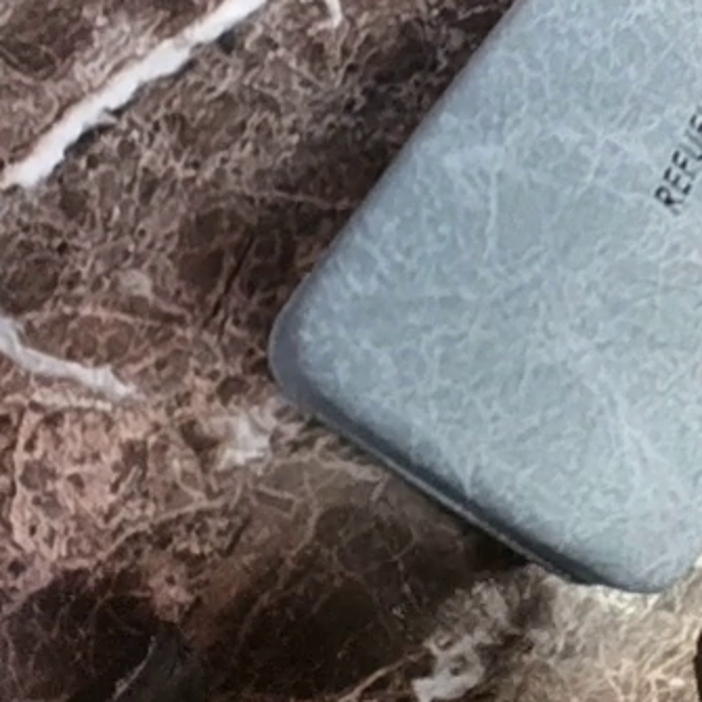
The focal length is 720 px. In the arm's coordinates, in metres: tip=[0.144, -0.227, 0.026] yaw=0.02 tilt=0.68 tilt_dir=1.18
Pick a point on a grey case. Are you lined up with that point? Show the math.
Grey case: pixel (550, 323)
Where the gripper would land if lowered straight down: (417, 626)
Error right in the picture: about 0.008 m
Error up in the picture: about 0.047 m
Picture right, in the arm's axes = (cos(yaw), sin(yaw)) = (cos(0.02), sin(0.02)) = (1.000, 0.020)
Picture up, in the arm's axes = (-sin(yaw), cos(yaw)) = (-0.020, 1.000)
Move = error right * picture right + error up * picture up = 0.008 * (1.000, 0.020) + 0.047 * (-0.020, 1.000) = (0.007, 0.047) m
New position = tip + move = (0.144, -0.227) + (0.007, 0.047) = (0.151, -0.180) m
Distance to move = sqrt(0.007^2 + 0.047^2) = 0.048 m
Lined up (within 0.02 m)? 0.048 >= 0.02, so no
